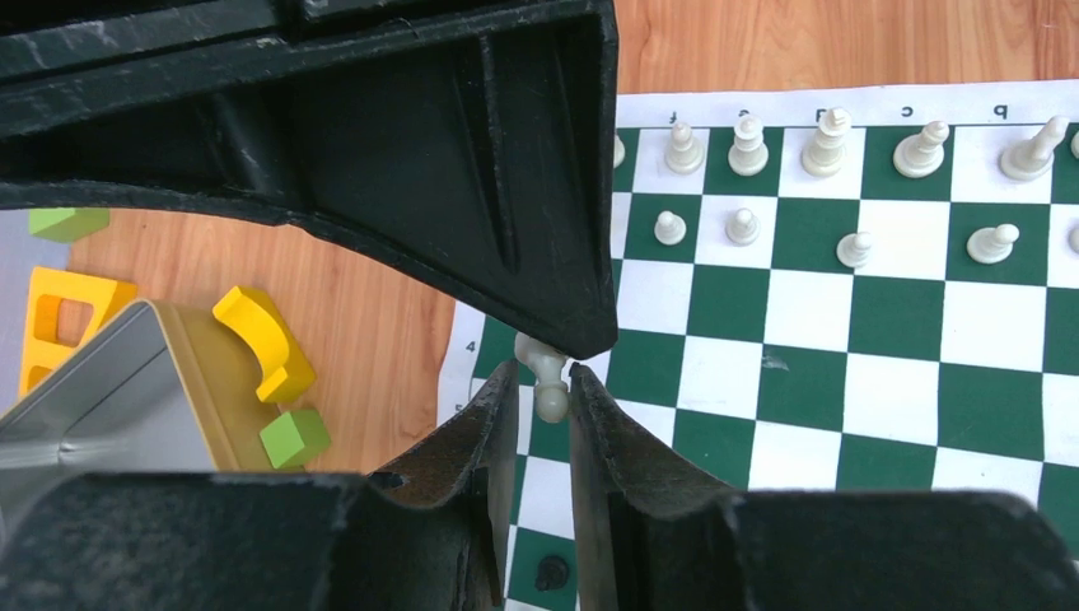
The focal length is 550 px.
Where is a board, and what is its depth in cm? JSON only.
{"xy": [822, 376], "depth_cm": 25.5}
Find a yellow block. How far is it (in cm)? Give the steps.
Position in the image: (244, 311)
Edge pixels: (234, 287), (293, 398)
Size in pixels = sqrt((293 - 234)^2 + (398 - 287)^2) = 126 px
True size: about 8.1 cm
Depth = focal length * true size / size in pixels = 550 * 8.1 / 126 = 35.4 cm
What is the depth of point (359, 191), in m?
0.099
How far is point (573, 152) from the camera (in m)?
0.114
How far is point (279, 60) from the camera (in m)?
0.075
